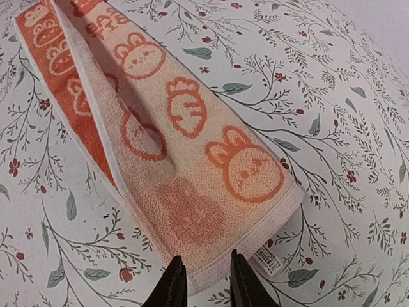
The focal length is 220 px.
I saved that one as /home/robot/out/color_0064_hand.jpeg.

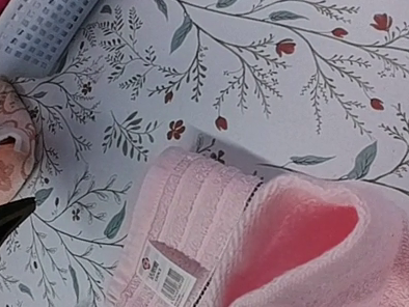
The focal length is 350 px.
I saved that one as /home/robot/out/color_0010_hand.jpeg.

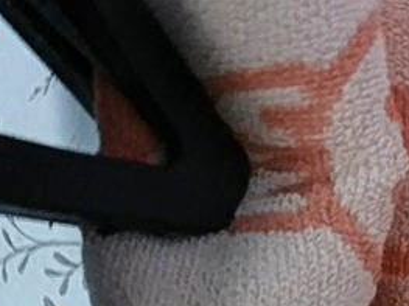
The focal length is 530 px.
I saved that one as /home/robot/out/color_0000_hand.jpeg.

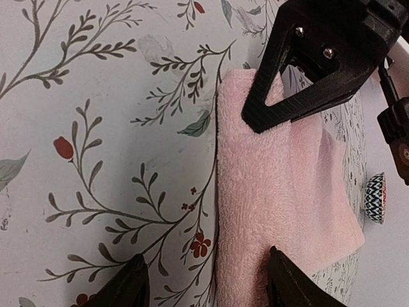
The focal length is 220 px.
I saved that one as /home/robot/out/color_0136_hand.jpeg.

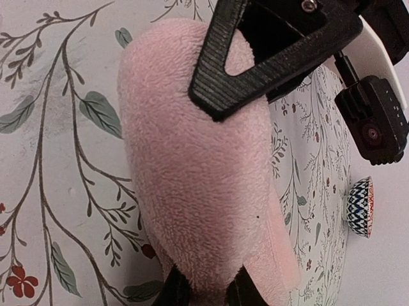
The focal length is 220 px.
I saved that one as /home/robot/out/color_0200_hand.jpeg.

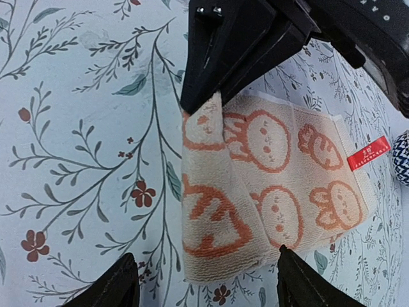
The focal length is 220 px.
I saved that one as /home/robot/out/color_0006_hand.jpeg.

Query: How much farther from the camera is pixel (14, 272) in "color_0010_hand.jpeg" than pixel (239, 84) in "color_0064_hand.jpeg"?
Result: 0.118 metres
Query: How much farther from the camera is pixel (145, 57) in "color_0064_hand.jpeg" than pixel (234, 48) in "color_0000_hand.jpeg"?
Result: 0.124 metres
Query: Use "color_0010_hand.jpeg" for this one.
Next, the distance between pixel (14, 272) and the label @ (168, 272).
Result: about 0.221 metres
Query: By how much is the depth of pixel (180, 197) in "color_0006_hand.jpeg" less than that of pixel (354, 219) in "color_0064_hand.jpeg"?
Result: 0.050 metres
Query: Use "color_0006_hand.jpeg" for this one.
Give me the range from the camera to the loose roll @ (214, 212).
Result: about 0.102 metres
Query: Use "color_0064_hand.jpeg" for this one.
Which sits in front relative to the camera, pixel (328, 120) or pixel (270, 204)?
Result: pixel (270, 204)
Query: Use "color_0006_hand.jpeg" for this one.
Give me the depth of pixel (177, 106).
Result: about 0.149 metres
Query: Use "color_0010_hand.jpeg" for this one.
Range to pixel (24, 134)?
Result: about 0.325 metres
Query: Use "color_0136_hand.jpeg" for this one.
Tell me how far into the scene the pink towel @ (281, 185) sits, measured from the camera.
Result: about 0.117 metres
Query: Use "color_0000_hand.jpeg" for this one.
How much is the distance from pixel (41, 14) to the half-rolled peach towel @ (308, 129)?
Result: about 0.053 metres
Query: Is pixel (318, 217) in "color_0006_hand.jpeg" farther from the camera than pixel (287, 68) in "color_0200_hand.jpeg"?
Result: yes
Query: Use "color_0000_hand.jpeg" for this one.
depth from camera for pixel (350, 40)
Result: about 0.079 metres
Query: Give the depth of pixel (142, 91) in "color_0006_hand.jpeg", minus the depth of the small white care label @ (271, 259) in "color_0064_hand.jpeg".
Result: -0.025 metres
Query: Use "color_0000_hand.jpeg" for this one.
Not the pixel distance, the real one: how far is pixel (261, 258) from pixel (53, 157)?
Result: about 0.035 metres
